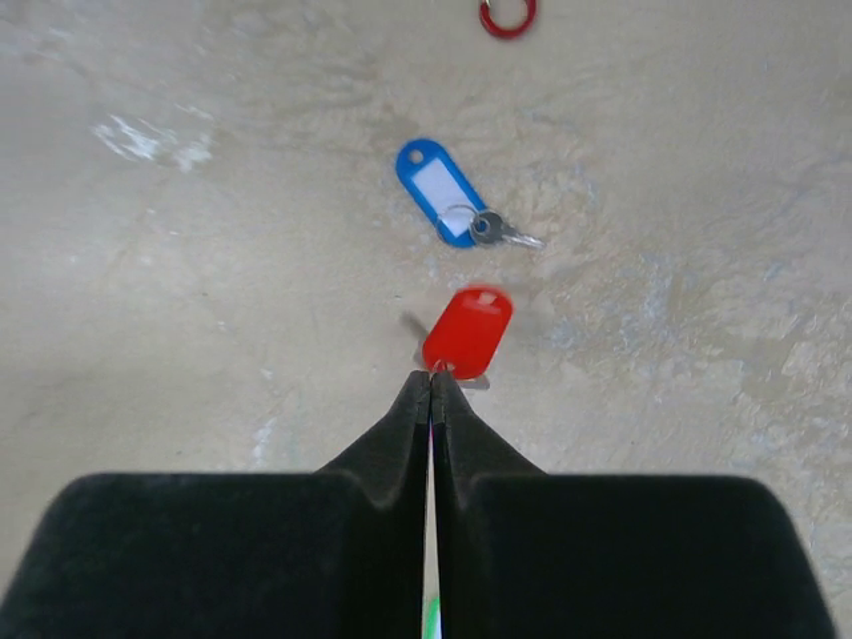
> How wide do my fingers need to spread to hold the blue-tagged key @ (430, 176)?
2.2 cm.
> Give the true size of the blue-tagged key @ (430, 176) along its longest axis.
4.2 cm.
